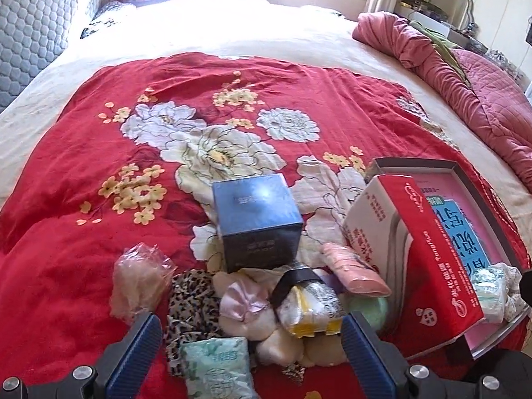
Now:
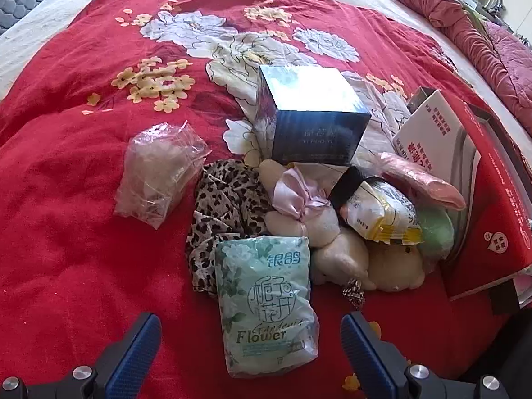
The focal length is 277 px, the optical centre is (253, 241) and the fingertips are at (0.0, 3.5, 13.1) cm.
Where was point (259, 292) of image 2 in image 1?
[209, 379]
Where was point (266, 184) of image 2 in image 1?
[218, 293]
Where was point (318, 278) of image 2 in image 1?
[262, 361]
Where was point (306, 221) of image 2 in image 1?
[248, 323]
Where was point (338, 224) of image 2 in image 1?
[274, 322]
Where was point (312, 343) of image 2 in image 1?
out of view
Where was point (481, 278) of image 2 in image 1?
[420, 346]
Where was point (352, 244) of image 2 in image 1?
[284, 338]
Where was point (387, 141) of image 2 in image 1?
[336, 226]
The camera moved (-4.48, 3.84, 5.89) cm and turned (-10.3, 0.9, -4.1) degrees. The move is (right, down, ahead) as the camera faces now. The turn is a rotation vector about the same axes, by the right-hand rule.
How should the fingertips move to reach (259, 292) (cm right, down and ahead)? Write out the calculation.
Match in image 1: (209, 379)
Lens distortion: too large to triangulate
Depth ≈ 14.1 cm
Right of the camera = (x - centre x) × depth / focal length = (259 - 253) × 14.1 / 277 = 0.3 cm
Down from the camera = (y - centre y) × depth / focal length = (292 - 241) × 14.1 / 277 = 2.6 cm
Offset = (right, down, depth) - fingertips = (0.3, 2.6, 14.1) - (0.0, 3.5, 13.1) = (0.3, -0.9, 1.0) cm
Would the fingertips close on that exact spot? maybe
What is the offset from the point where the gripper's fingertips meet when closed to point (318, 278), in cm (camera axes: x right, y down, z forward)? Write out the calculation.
Match in image 1: (262, 361)
Lens distortion: small
With the camera's turn undone = (262, 361) rotated by (10.3, -0.9, 4.1) degrees = (251, 306)
Shift in x = 251 - 318 = -67 px
Pixels from centre = 251 - 253 = -2 px
Depth = (focal length × move right - pixels from centre × move ahead) / shift = (277 × (-4.48) - (-2) × 5.89) / (-67) = (-1240.96 - (-11.78)) / (-67) = -1229.18 / (-67) = 18.3 cm
Right of the camera = (x - centre x) × depth / focal length = (318 - 253) × 18.3 / 277 = 4.3 cm
Down from the camera = (y - centre y) × depth / focal length = (278 - 241) × 18.3 / 277 = 2.4 cm
Offset = (right, down, depth) - fingertips = (4.3, 2.4, 18.3) - (0.0, 3.5, 13.1) = (4.3, -1.1, 5.2) cm
Would the fingertips close on that exact spot? no
